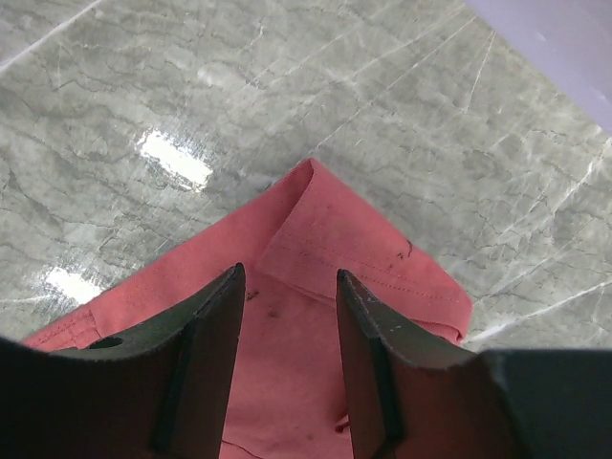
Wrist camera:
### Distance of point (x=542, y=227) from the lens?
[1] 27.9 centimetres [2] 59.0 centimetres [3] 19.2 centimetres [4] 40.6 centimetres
[3] 19.2 centimetres

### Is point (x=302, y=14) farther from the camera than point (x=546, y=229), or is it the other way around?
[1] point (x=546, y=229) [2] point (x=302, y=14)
[1] point (x=546, y=229)

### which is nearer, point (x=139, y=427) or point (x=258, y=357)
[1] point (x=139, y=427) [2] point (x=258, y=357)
[1] point (x=139, y=427)

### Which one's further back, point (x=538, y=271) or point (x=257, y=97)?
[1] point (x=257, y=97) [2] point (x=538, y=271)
[2] point (x=538, y=271)

